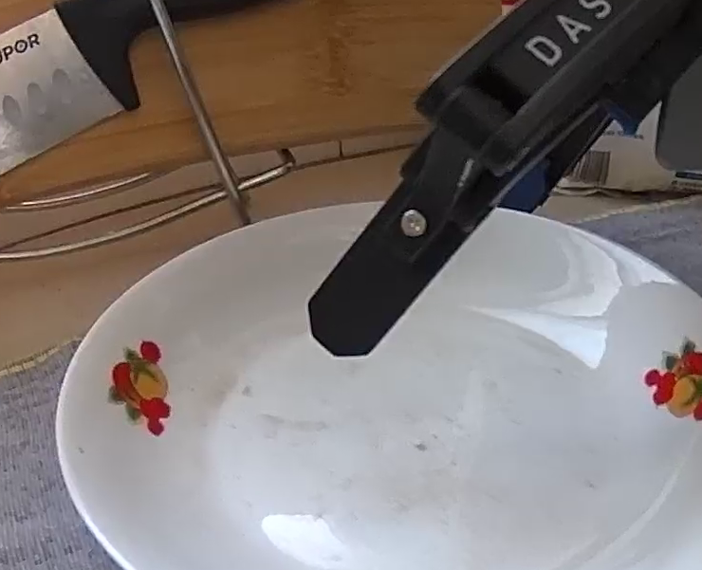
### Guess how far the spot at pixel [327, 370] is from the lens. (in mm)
That's 211 mm.

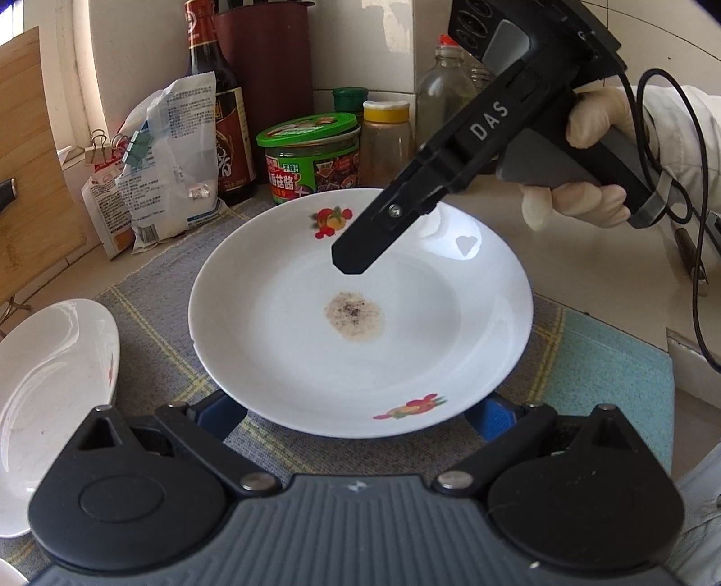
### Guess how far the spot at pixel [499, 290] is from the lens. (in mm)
That's 162 mm.

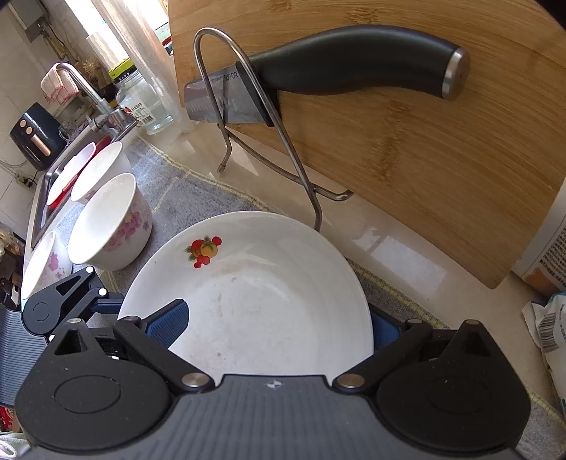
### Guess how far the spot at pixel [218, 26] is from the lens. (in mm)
That's 147 mm.

